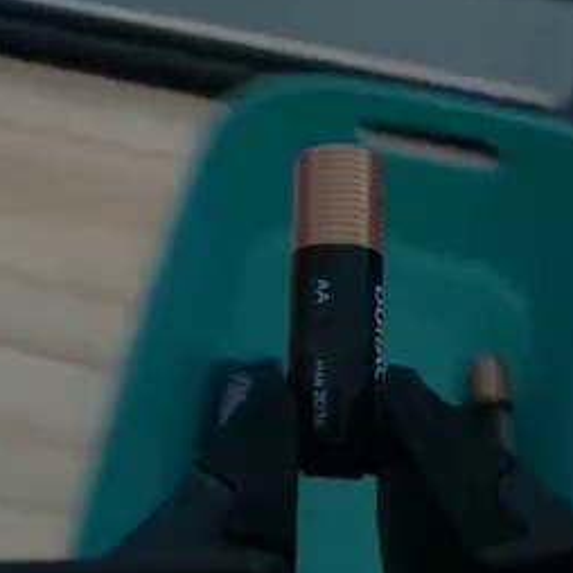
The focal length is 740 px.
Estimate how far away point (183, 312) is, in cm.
23.6
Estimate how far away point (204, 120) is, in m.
0.33
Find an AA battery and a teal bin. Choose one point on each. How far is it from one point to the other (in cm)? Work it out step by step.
AA battery: at (339, 312), depth ≈ 10.4 cm
Teal bin: at (531, 247), depth ≈ 27.0 cm
Difference across the image ≈ 9.1 cm
Depth difference = 27.0 - 10.4 = 16.6 cm
Distance = √(difference across the image² + depth difference²) = √(9.1² + 16.6²) = 18.9 cm
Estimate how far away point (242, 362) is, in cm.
27.1
